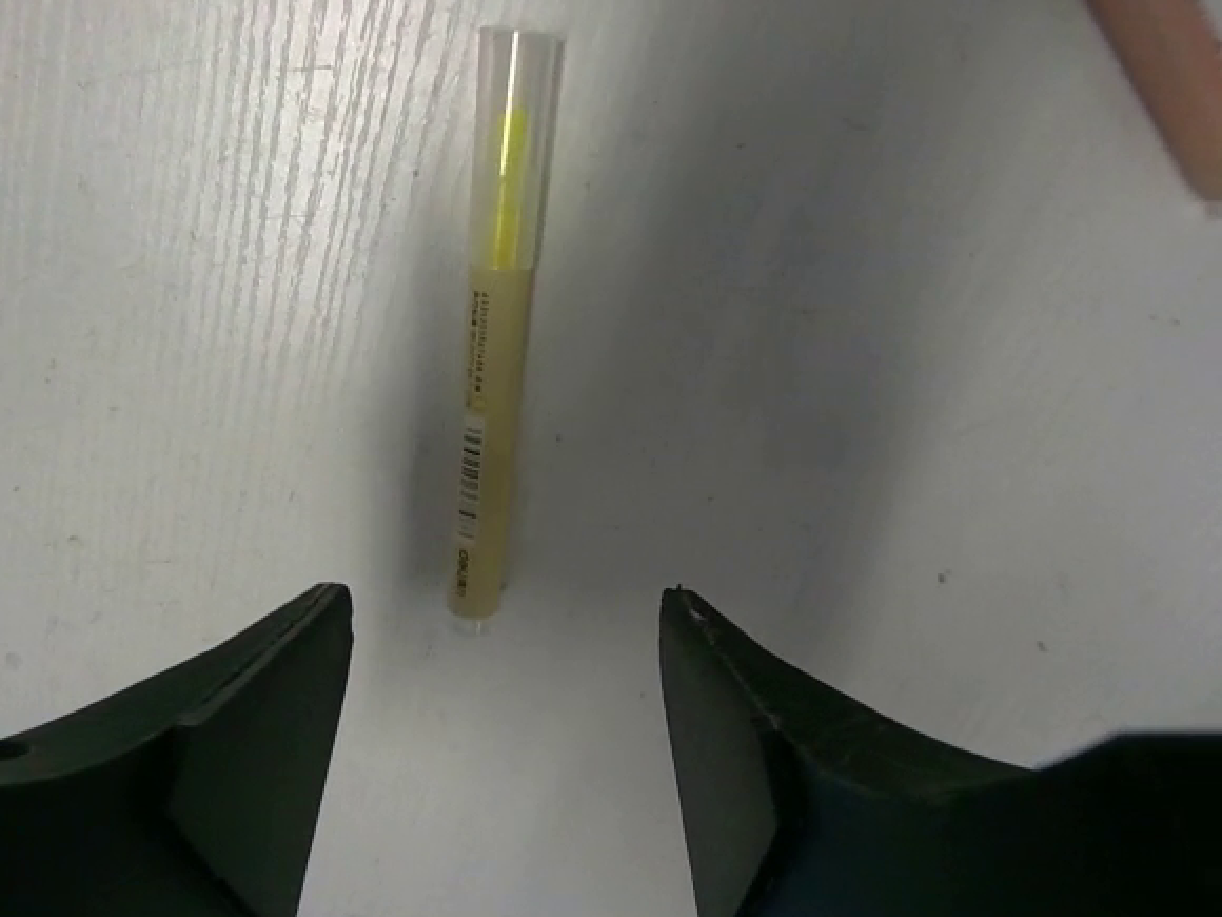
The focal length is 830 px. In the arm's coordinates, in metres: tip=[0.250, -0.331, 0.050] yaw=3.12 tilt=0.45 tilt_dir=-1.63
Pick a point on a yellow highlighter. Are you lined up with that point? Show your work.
Yellow highlighter: at (517, 62)
Where the gripper would land: (505, 533)
Offset right in the image ≈ 0.003 m
Offset up in the image ≈ 0.088 m
Image right, in the arm's axes = (cos(yaw), sin(yaw)) = (cos(3.12), sin(3.12)) = (-1.000, 0.022)
Image up, in the arm's axes = (-sin(yaw), cos(yaw)) = (-0.022, -1.000)
Move = offset right · image right + offset up · image up = 0.003 · (-1.000, 0.022) + 0.088 · (-0.022, -1.000) = (-0.005, -0.088) m
Target = tip + move = (0.250, -0.331) + (-0.005, -0.088) = (0.245, -0.419) m
Length of the move = √((-0.005)² + (-0.088)²) = 0.088 m
Lined up (within 0.02 m)? 0.088 ≥ 0.02, so no
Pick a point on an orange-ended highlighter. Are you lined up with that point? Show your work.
Orange-ended highlighter: at (1164, 41)
Where the gripper would land: (505, 533)
Offset right in the image ≈ 0.110 m
Offset up in the image ≈ 0.090 m
Image right, in the arm's axes = (cos(yaw), sin(yaw)) = (cos(3.12), sin(3.12)) = (-1.000, 0.022)
Image up, in the arm's axes = (-sin(yaw), cos(yaw)) = (-0.022, -1.000)
Move = offset right · image right + offset up · image up = 0.110 · (-1.000, 0.022) + 0.090 · (-0.022, -1.000) = (-0.112, -0.088) m
Target = tip + move = (0.250, -0.331) + (-0.112, -0.088) = (0.138, -0.419) m
Length of the move = √((-0.112)² + (-0.088)²) = 0.142 m
Lined up (within 0.02 m)? 0.142 ≥ 0.02, so no
